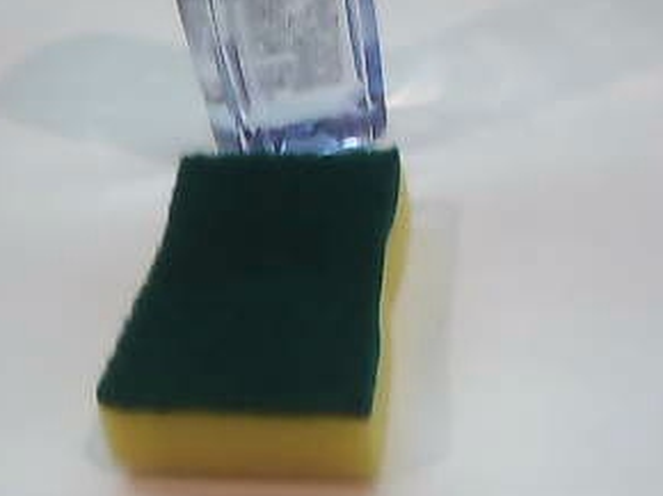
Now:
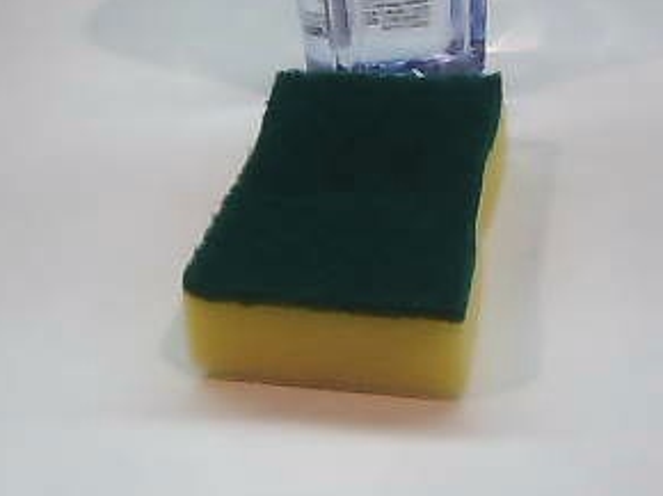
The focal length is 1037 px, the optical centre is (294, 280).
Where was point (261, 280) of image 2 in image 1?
[175, 385]
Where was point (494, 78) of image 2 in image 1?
[392, 152]
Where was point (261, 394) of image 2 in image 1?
[185, 491]
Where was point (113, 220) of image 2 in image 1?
[30, 311]
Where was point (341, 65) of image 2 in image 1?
[247, 130]
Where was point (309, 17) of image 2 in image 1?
[211, 87]
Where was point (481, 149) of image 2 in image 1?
[381, 233]
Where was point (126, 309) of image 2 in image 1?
[49, 408]
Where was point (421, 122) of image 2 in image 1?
[323, 201]
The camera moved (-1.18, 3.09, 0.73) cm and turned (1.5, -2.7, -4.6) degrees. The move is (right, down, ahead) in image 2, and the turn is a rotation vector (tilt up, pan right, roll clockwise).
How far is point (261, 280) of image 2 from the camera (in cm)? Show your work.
Match in image 1: (175, 385)
Lens distortion: small
With the camera's turn undone = (175, 385) rotated by (-1.5, 2.7, 4.6) degrees = (215, 404)
Shift in y = 404 − 280 = 124 px
Pixels from centre = 404 − 280 = 124 px
Depth = (focal length × move down − pixels from centre × move ahead) ÷ shift = (1037 × 3.09 − 124 × 0.73) ÷ 124 = (3204.33 − 90.52) ÷ 124 = 3113.81 ÷ 124 = 25.1 cm
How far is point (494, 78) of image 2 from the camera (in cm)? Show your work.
Match in image 1: (392, 152)
Lens distortion: small
With the camera's turn undone = (392, 152) rotated by (-1.5, 2.7, 4.6) degrees = (450, 189)
Shift in y = 189 − 78 = 111 px
Pixels from centre = 189 − 280 = -91 px
Depth = (focal length × move down − pixels from centre × move ahead) ÷ shift = (1037 × 3.09 − (-91) × 0.73) ÷ 111 = (3204.33 − (-66.43)) ÷ 111 = 3270.76 ÷ 111 = 29.5 cm
